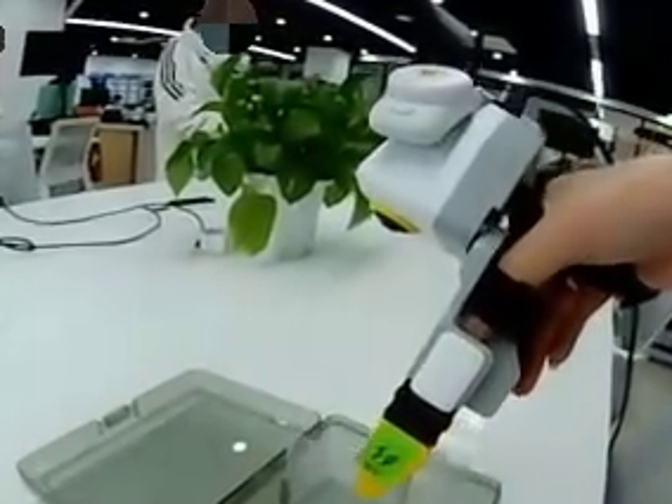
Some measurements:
Question: Looking at this photo, what's the depth of pixel (46, 337)? (in cm) Digits only.
Answer: 42.9

Question: How distant is pixel (502, 159) from pixel (53, 107)? (in cm) Digits only.
Answer: 376.9

Question: Compute the norm of the vector from pixel (467, 325) to pixel (353, 164). (in cm) Digits only.
Answer: 53.5

Question: Under 200 cm from the camera, pixel (353, 164)? Write 1 for yes and 0 for no.
Answer: 1

Question: What is the depth value of pixel (53, 107)? (in cm) Digits only.
Answer: 312.4

Question: Quick one: depth of pixel (545, 152)? (in cm) Digits only.
Answer: 20.2

Question: Please give distance of pixel (79, 469) from pixel (545, 152). (in cm) Digits only.
Answer: 29.1

Question: For this image, determine the depth of pixel (79, 469). (in cm) Digits only.
Answer: 23.7

